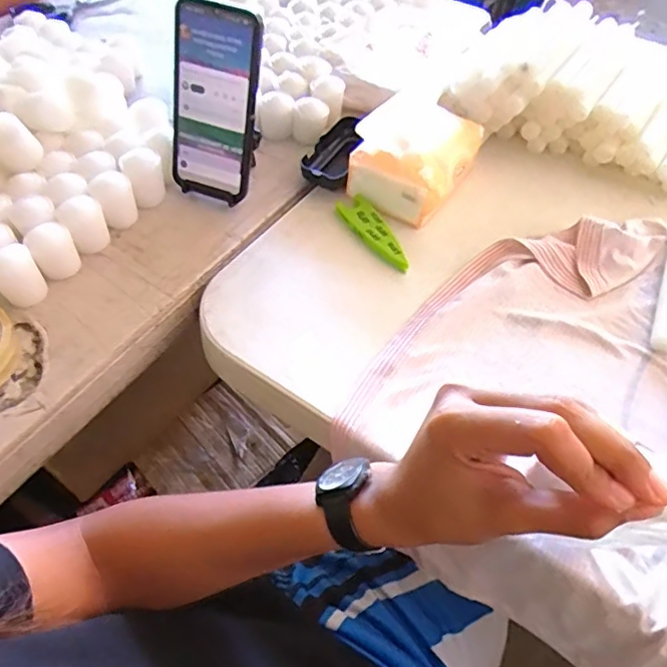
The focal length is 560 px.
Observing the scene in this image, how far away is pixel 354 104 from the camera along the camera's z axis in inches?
25.80

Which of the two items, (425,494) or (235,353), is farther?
(235,353)

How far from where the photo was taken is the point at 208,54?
49.0 cm

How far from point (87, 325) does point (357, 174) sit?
0.959 feet

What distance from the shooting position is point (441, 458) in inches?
9.85

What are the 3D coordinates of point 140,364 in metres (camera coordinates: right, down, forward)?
(-0.172, 0.028, 0.487)

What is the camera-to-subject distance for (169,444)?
885mm

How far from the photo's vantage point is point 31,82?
0.53 meters

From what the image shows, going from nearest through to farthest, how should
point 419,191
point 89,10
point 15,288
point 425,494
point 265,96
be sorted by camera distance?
1. point 425,494
2. point 15,288
3. point 419,191
4. point 265,96
5. point 89,10

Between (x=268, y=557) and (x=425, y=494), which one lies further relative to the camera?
(x=268, y=557)

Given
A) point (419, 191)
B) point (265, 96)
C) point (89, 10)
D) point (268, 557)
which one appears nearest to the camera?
point (268, 557)

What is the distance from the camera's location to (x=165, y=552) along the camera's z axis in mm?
331

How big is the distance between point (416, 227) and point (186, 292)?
0.24 metres

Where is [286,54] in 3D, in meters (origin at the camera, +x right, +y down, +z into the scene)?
(-0.057, -0.333, 0.677)

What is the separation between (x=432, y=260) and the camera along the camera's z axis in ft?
1.76

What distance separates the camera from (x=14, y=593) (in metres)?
0.28

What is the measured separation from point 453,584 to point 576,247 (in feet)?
1.05

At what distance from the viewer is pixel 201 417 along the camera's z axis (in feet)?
2.98

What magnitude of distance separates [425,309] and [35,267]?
337 millimetres

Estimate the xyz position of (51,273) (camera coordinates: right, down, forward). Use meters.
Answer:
(-0.253, -0.054, 0.490)

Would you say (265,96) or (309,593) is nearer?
(309,593)

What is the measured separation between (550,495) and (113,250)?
0.43 metres

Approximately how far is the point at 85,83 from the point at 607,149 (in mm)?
543
